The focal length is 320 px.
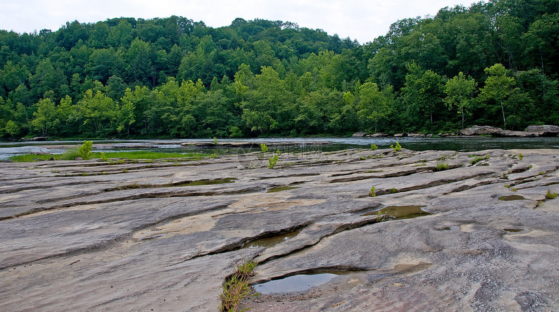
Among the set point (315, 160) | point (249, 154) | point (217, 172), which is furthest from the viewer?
point (249, 154)

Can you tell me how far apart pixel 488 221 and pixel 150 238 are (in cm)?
742

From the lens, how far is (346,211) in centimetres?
866

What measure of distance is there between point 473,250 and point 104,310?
18.1 feet

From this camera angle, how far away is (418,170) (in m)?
16.3

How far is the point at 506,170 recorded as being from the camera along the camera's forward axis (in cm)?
1523

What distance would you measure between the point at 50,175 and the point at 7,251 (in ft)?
39.9

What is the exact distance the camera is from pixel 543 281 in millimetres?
4062

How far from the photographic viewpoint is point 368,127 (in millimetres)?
77625

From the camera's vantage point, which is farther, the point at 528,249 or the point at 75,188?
the point at 75,188

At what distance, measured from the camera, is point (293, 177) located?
15.5m

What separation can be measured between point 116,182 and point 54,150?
35989 mm

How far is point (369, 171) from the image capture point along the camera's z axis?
16.5 m

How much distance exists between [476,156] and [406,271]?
2065cm

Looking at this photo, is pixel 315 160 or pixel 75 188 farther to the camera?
pixel 315 160

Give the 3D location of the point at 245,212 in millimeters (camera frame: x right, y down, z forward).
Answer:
(-923, 1530, 8664)

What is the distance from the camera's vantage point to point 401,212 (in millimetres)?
8711

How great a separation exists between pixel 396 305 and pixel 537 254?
2.97 meters

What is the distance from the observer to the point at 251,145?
165 feet

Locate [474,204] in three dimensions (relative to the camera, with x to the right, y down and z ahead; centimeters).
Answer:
(543, 134, 890)

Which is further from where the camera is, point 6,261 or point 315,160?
point 315,160

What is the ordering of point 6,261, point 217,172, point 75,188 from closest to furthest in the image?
1. point 6,261
2. point 75,188
3. point 217,172

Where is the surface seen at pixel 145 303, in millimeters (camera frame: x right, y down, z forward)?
(-1606, 1757, 3830)
